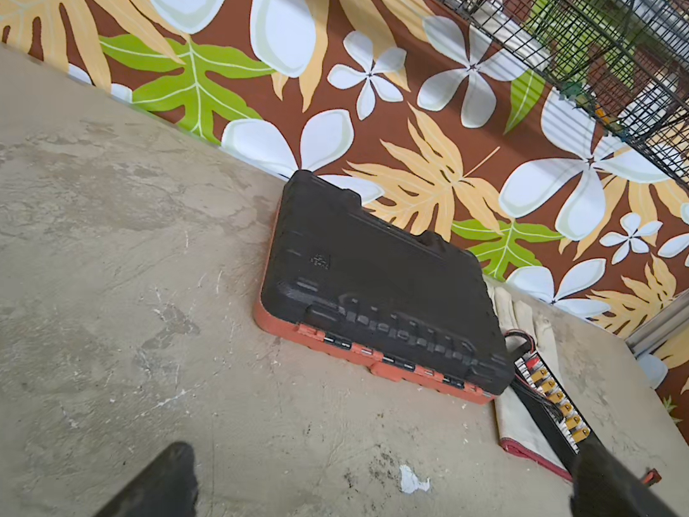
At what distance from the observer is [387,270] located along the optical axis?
43.1cm

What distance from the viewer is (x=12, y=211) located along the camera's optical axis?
347 mm

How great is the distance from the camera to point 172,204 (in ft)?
1.423

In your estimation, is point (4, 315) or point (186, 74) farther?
point (186, 74)

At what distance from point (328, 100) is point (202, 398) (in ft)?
1.177

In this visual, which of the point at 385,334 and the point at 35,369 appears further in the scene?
the point at 385,334

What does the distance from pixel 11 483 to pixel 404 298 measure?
11.56 inches

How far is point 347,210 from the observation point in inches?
18.49

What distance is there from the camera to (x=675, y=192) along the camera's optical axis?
618 millimetres

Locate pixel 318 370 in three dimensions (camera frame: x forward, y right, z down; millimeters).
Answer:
(388, -20, 91)

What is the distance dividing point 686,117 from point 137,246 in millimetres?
644

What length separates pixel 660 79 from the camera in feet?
1.614

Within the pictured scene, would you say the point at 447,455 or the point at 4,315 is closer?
the point at 4,315

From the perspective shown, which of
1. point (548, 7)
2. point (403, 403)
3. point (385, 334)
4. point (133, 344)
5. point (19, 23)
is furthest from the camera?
point (19, 23)

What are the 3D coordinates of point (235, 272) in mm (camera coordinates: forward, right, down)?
(415, -99, 11)

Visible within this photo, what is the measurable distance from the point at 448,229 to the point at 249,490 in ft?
1.507

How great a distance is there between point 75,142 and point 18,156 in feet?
0.171

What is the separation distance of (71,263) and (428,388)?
0.328 meters

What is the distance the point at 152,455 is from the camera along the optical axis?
11.26 inches

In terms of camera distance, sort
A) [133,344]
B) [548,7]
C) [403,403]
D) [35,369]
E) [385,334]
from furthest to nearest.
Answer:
[548,7]
[403,403]
[385,334]
[133,344]
[35,369]

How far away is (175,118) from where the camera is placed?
0.551 m

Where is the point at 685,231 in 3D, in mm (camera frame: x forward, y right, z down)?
(666, 577, -42)

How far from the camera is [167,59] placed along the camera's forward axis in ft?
1.666
